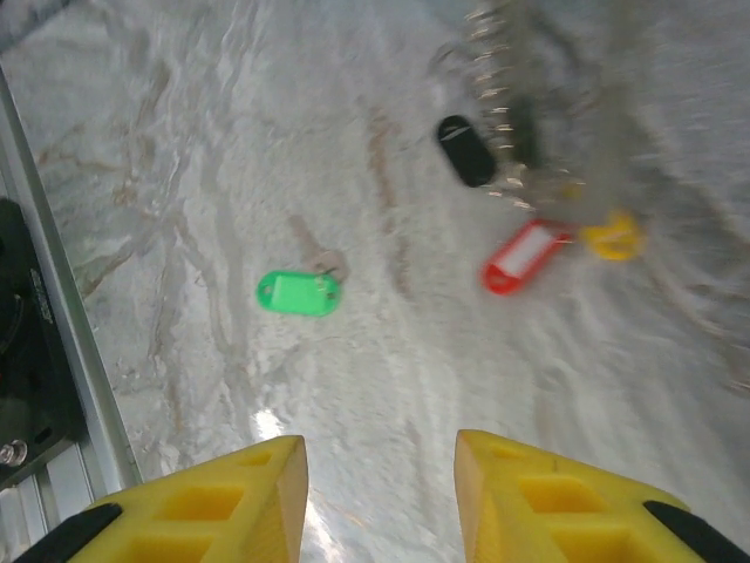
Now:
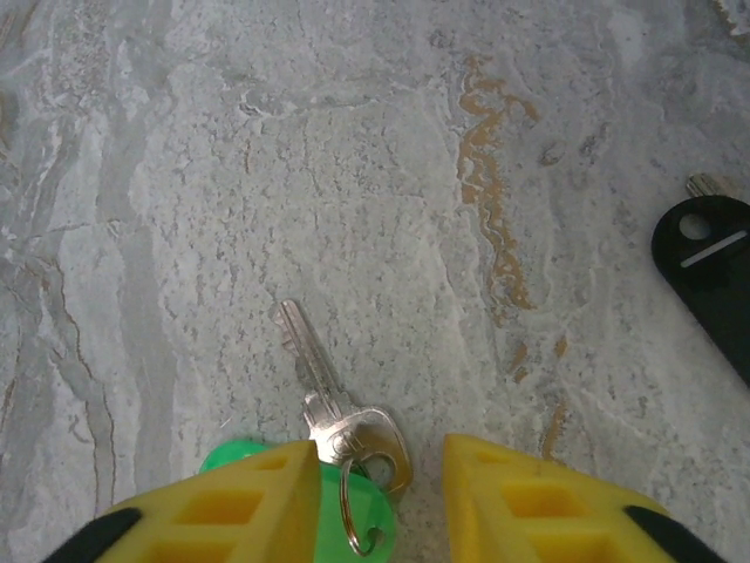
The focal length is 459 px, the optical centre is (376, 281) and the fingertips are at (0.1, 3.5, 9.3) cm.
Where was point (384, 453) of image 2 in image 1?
[336, 267]
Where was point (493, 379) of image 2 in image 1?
[378, 235]
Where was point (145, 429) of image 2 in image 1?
[231, 277]
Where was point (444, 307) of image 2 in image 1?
[360, 211]
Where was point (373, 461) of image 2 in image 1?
[332, 270]
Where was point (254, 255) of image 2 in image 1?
[278, 199]
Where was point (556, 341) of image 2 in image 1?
[403, 218]
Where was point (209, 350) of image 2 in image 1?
[259, 240]
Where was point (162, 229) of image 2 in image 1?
[234, 193]
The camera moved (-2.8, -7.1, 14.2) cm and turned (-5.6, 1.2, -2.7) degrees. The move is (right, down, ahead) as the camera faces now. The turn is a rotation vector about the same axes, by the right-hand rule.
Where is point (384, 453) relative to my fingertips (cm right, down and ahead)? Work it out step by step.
Same point in image 1: (336, 267)
Lens distortion: small
With the camera's turn undone = (336, 267) rotated by (5.6, -1.2, 2.7) degrees = (328, 220)
Parallax in y = 220 - 453 = -233 px
Pixels from centre = 220 - 281 = -61 px
Depth = (focal length × move down - pixels from centre × move ahead) / parallax = (459 × (-7.1) - (-61) × 14.2) / (-233) = (-3258.9 - (-866.2)) / (-233) = -2392.7 / (-233) = 10.3 cm
Right of the camera = (x - centre x) × depth / focal length = (384 - 376) × 10.3 / 459 = 0.2 cm
Down from the camera = (y - centre y) × depth / focal length = (453 - 281) × 10.3 / 459 = 3.9 cm
From the fingertips = (right, down, depth) - fingertips = (0.2, 3.9, 10.3) - (0.1, 3.5, 9.3) = (0.1, 0.4, 1.0) cm
If I closed now, would that point be between the fingertips? maybe
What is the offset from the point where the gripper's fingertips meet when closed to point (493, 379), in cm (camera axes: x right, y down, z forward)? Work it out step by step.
Same point in image 1: (378, 235)
Lens distortion: small
With the camera's turn undone = (378, 235) rotated by (5.6, -1.2, 2.7) degrees = (372, 189)
Parallax in y = 189 - 379 = -190 px
Pixels from centre = 189 - 281 = -92 px
Depth = (focal length × move down - pixels from centre × move ahead) / parallax = (459 × (-7.1) - (-92) × 14.2) / (-190) = (-3258.9 - (-1306.4)) / (-190) = -1952.5 / (-190) = 10.3 cm
Right of the camera = (x - centre x) × depth / focal length = (493 - 376) × 10.3 / 459 = 2.6 cm
Down from the camera = (y - centre y) × depth / focal length = (379 - 281) × 10.3 / 459 = 2.2 cm
From the fingertips = (right, down, depth) - fingertips = (2.6, 2.2, 10.3) - (0.1, 3.5, 9.3) = (2.5, -1.3, 1.0) cm
If I closed now, would that point be between the fingertips? maybe
